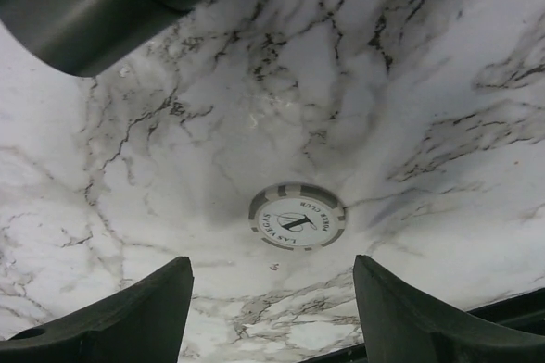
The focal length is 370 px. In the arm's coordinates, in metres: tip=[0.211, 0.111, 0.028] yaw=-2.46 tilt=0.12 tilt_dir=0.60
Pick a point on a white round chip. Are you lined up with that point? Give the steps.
White round chip: pixel (298, 216)
Spot straight below the gripper: (278, 230)
Error right in the picture ≈ 0.009 m
Error up in the picture ≈ 0.012 m
Picture right, in the arm's axes = (cos(yaw), sin(yaw)) = (cos(-2.46), sin(-2.46)) = (-0.777, -0.630)
Picture up, in the arm's axes = (-sin(yaw), cos(yaw)) = (0.630, -0.777)
Move = error right · picture right + error up · picture up = 0.009 · (-0.777, -0.630) + 0.012 · (0.630, -0.777) = (0.001, -0.015) m
New position = tip + move = (0.211, 0.111) + (0.001, -0.015) = (0.212, 0.096) m
Distance to move = √(0.001² + (-0.015)²) = 0.015 m
Lined up (within 0.02 m)? 0.015 < 0.02, so yes
